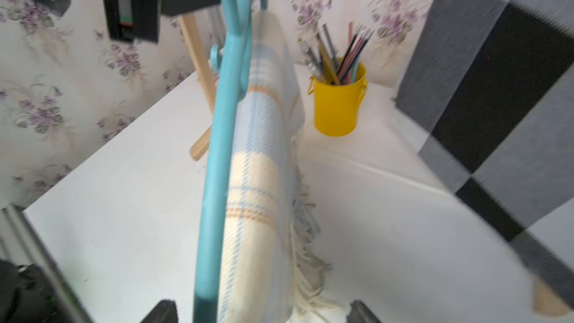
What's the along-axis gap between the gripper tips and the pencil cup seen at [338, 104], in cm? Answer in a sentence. Projected onto the approach axis, the distance from the fingertips to the pencil cup seen at [338, 104] comes to 41.0cm.
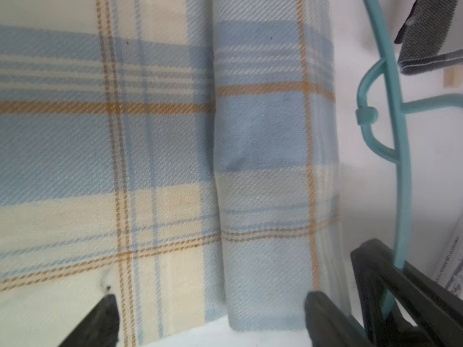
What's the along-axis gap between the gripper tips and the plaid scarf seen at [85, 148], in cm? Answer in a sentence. Projected onto the approach axis, the distance from the fingertips to the plaid scarf seen at [85, 148] comes to 10.5cm.
